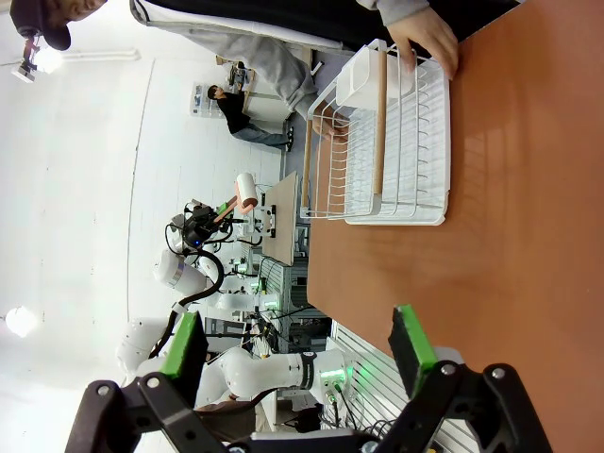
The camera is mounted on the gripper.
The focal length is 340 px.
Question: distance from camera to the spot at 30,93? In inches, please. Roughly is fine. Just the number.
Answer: 122

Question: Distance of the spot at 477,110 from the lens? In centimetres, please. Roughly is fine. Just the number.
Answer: 48

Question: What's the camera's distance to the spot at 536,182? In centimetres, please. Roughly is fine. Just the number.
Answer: 37

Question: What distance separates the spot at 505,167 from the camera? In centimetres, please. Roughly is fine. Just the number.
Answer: 42

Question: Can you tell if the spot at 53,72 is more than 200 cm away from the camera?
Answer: yep

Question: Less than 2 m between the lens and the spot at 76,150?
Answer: nope

